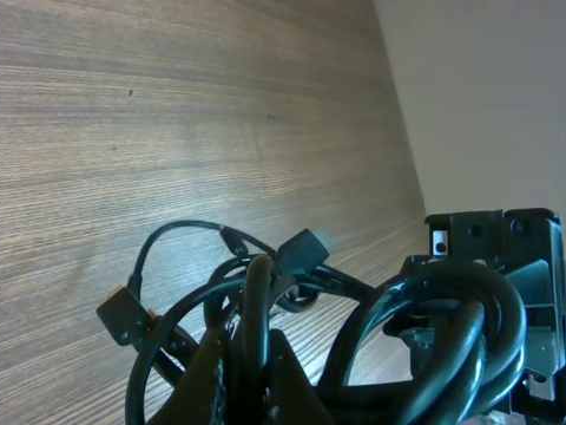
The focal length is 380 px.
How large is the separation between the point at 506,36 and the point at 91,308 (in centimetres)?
80.3

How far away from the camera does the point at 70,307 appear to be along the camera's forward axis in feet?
0.980

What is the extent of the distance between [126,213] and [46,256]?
80 mm

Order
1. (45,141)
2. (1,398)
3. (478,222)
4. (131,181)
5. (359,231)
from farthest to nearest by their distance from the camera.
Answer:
(359,231)
(131,181)
(45,141)
(1,398)
(478,222)

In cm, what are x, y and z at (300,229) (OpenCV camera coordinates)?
(2.2, 2.3, 53.2)

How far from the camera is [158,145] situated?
15.26 inches

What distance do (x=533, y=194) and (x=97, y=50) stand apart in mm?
749

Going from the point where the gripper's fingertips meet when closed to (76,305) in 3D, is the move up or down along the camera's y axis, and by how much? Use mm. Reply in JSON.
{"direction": "down", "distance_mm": 43}

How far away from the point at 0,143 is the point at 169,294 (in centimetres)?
19.5

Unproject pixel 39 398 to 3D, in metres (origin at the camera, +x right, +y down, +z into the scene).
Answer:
(-0.185, 0.142, 0.272)

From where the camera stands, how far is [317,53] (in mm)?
642

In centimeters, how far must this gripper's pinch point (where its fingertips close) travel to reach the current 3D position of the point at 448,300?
8.1

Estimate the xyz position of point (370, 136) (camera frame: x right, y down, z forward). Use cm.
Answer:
(16.1, -14.1, 72.8)

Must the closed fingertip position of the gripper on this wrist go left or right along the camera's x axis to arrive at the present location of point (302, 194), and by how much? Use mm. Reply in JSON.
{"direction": "right", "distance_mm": 36}

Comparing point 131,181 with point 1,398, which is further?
point 131,181

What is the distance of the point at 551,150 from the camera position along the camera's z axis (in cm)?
71.0

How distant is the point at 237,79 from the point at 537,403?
0.435 meters

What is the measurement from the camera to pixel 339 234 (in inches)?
23.63

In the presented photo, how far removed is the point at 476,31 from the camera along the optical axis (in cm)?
74.7

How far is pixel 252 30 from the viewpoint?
1.740 ft

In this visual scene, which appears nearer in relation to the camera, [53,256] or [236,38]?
[53,256]

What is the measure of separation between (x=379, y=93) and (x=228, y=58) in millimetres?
398

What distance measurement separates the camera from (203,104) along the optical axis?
44.1 centimetres

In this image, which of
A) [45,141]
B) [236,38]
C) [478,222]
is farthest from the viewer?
[236,38]

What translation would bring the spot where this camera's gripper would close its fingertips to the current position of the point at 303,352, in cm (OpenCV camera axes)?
(3.6, 14.7, 40.3)

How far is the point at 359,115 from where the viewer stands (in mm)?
712
